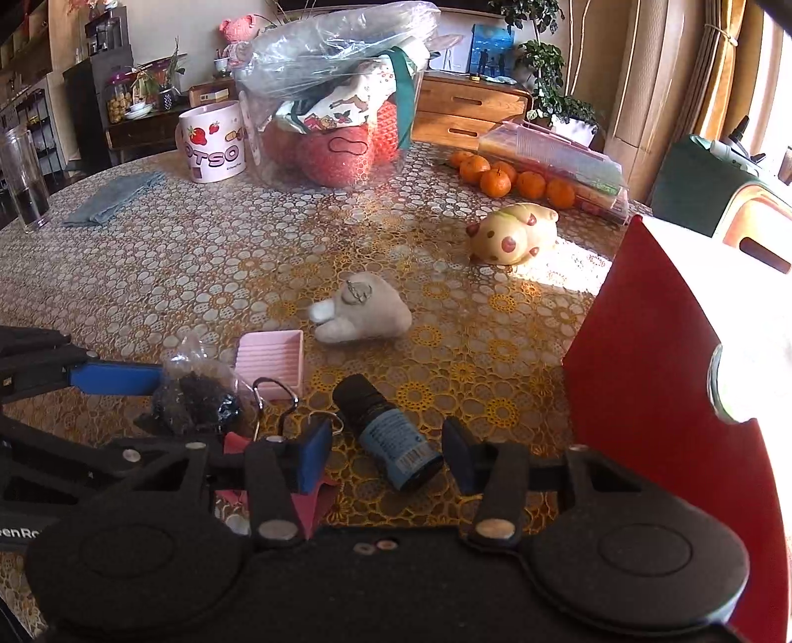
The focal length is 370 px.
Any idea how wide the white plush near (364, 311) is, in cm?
5.5 centimetres.
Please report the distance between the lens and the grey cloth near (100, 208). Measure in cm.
35.4 centimetres.
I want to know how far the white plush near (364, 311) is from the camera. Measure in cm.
20.8 centimetres.
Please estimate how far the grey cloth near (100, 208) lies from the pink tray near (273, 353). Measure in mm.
387 millimetres.
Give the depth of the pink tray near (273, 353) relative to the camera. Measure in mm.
208 millimetres.
